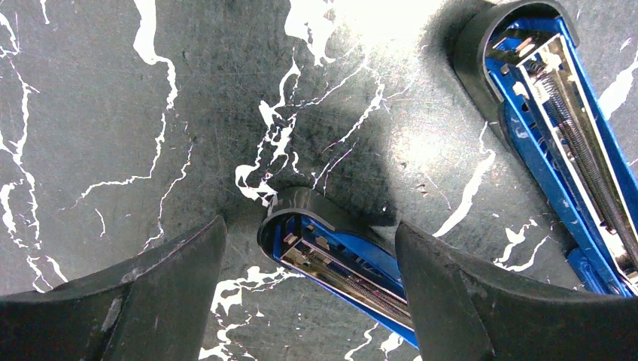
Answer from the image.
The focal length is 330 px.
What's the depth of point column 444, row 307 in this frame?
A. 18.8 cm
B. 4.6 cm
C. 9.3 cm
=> C
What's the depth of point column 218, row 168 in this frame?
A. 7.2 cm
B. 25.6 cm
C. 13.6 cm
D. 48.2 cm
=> C
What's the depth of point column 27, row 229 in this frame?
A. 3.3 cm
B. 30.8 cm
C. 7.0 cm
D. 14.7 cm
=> D
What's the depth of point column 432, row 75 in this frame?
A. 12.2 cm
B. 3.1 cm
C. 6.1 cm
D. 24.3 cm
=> A
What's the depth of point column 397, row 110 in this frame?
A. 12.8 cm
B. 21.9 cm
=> A
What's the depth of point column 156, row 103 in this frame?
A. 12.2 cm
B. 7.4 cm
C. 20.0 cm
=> A
